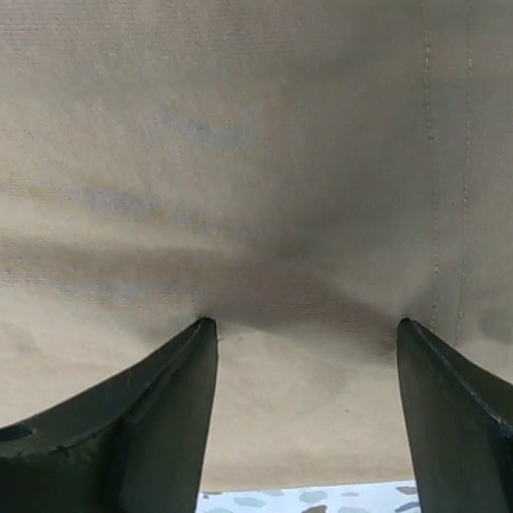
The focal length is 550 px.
remaining stroke from the jaw tips to the cream cloth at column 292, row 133: 13 mm.
